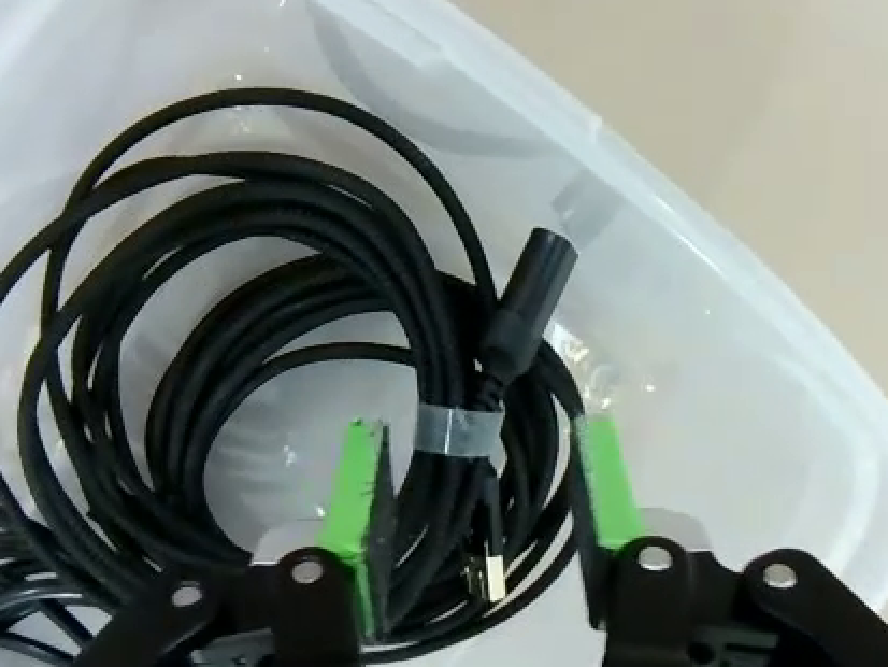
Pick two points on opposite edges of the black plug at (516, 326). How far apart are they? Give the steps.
Real size ≈ 4.1 cm
Edges: (487, 390), (558, 236)
Apparent size = sqrt((558 - 487)^2 + (390 - 236)^2) = 170 px
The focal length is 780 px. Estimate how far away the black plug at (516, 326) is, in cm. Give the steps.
Depth = focal length * real size / apparent size = 780 * 4.1 / 170 = 18.8 cm
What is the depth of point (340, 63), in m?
0.21
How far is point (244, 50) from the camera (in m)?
0.20
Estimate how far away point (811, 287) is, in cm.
26.0
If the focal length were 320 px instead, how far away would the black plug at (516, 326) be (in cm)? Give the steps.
Depth = focal length * real size / apparent size = 320 * 4.1 / 170 = 7.7 cm
